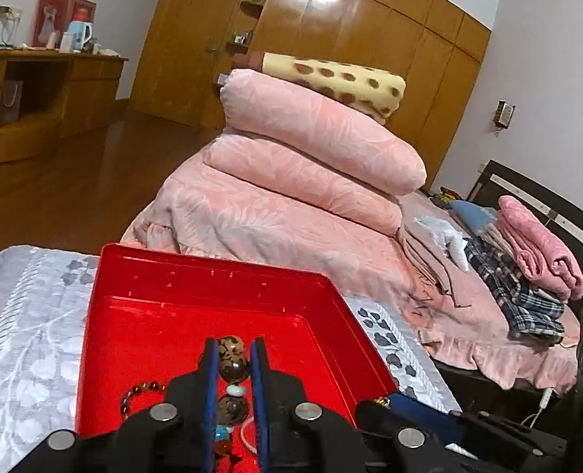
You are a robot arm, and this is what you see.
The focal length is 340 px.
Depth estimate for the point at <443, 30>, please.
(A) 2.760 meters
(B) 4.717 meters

A

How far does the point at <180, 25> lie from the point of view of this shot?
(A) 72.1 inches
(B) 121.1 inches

B

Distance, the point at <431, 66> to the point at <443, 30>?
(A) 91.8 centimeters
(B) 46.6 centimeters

B

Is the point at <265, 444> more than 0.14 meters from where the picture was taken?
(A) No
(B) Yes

A

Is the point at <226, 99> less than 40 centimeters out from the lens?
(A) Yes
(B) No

B

